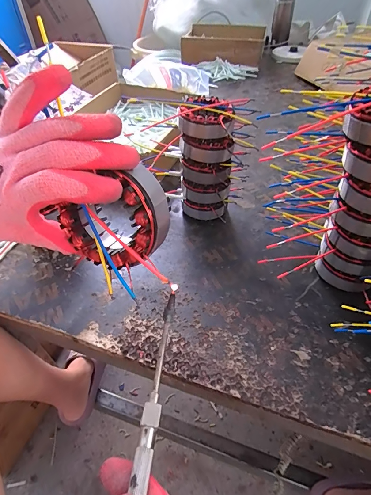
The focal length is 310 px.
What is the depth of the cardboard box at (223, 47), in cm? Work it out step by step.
Edges: (180, 43), (264, 46)
True span: about 32.7 cm
Span in pixels = sqrt((264 - 180)^2 + (46 - 43)^2) = 84 px
Distance from the camera = focal length * true span / span in pixels = 310 * 32.7 / 84 = 120.7 cm
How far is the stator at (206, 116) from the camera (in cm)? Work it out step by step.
Edges: (178, 119), (233, 119)
True span: about 8.5 cm
Span in pixels = 233 - 178 = 55 px
Distance from the camera = focal length * true span / span in pixels = 310 * 8.5 / 55 = 47.9 cm
